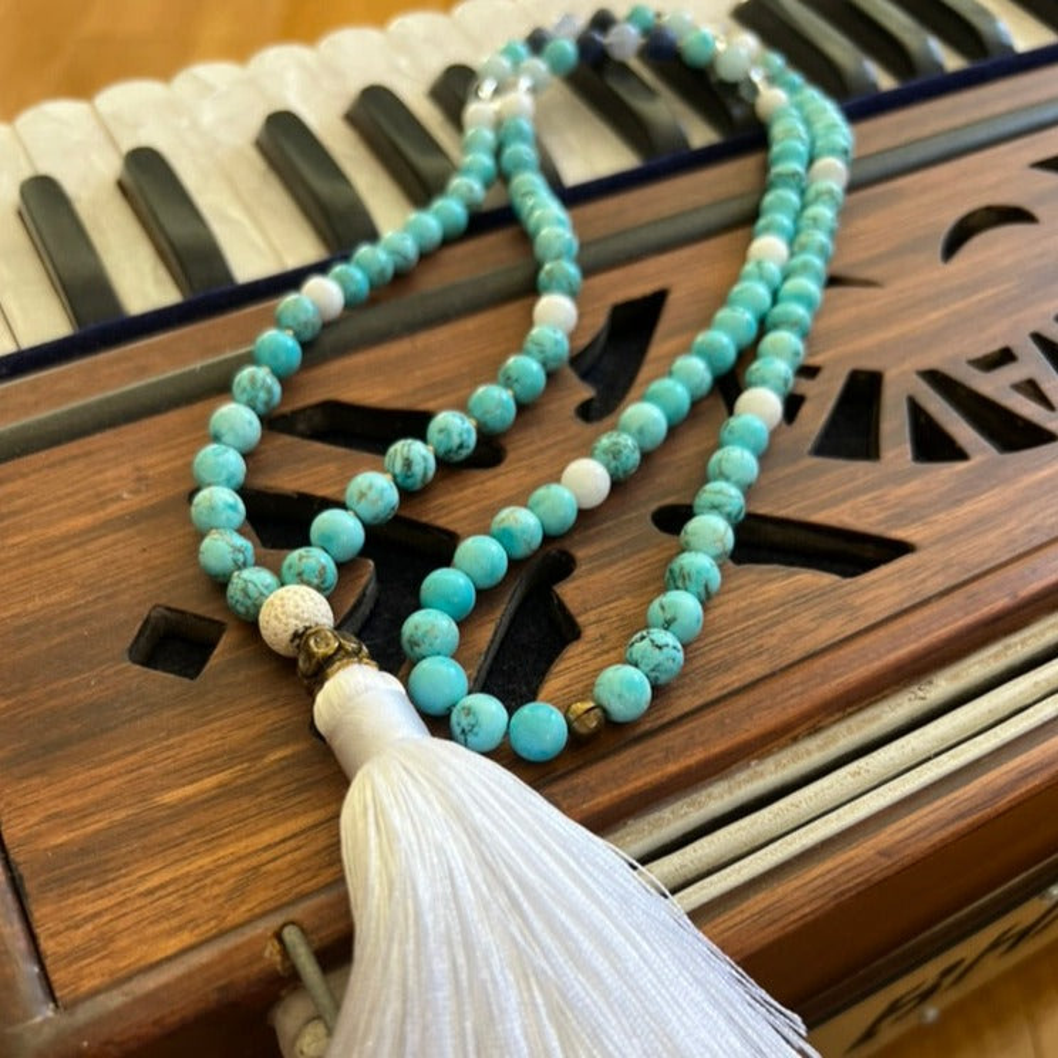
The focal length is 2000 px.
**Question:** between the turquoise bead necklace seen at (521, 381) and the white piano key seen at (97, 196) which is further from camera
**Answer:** The farther one is the white piano key.

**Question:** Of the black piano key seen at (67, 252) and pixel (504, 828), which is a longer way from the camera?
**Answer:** The black piano key seen at (67, 252) is further away.

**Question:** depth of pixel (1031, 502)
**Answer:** 23 inches from the camera.

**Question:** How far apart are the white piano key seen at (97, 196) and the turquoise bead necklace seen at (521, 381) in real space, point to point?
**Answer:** ~8 inches

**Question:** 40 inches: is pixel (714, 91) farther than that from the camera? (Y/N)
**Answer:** N

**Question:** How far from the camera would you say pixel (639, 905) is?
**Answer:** Roughly 19 inches from the viewpoint.

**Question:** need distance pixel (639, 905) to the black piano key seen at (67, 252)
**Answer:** Close to 12 inches.

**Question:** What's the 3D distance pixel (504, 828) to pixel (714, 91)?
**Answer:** It's about 14 inches.

